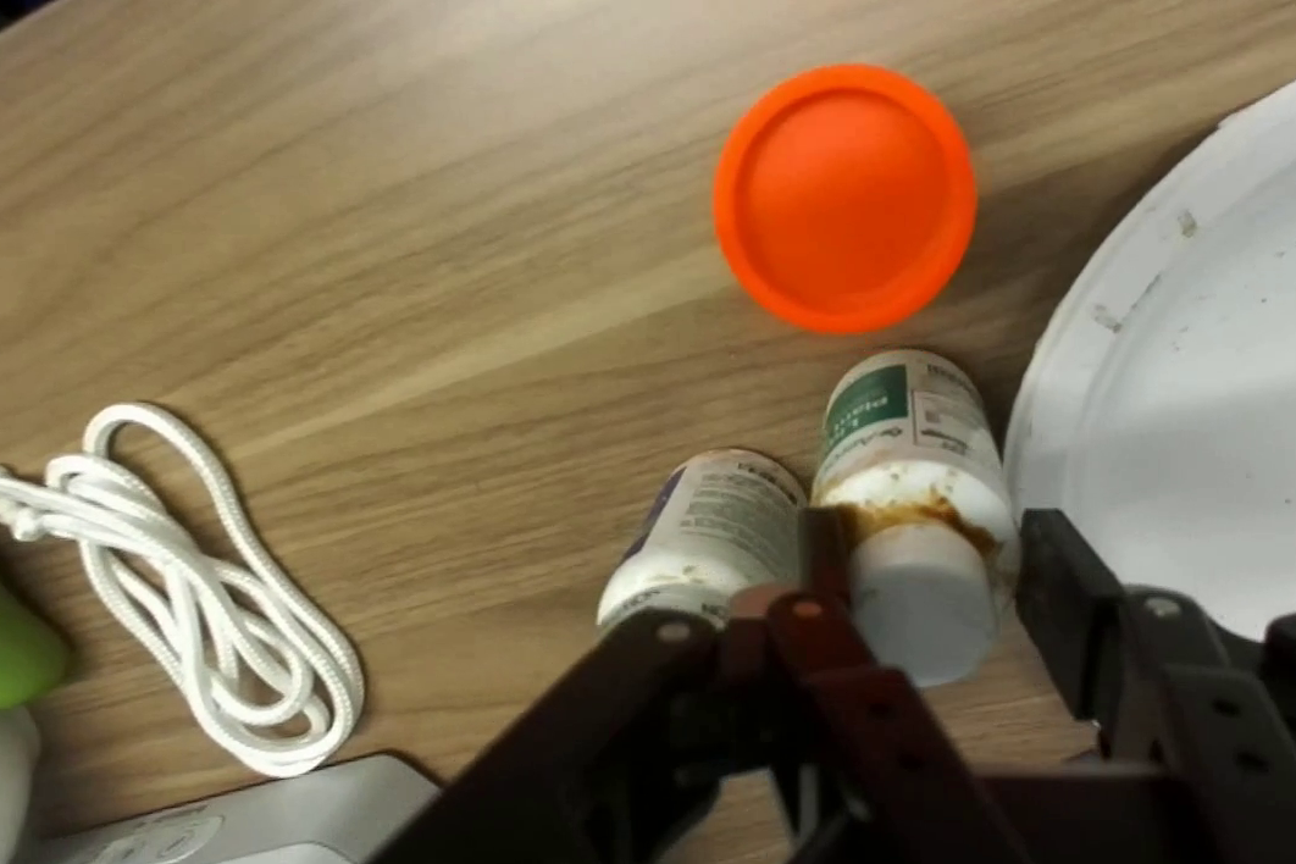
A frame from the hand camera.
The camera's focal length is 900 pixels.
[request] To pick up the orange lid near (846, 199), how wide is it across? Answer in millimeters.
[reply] Approx. 50 millimeters
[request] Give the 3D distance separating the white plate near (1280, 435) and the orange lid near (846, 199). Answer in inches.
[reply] Approx. 5.4 inches
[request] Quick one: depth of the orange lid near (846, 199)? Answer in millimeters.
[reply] Approx. 175 millimeters
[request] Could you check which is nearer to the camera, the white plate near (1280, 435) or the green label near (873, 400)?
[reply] The green label
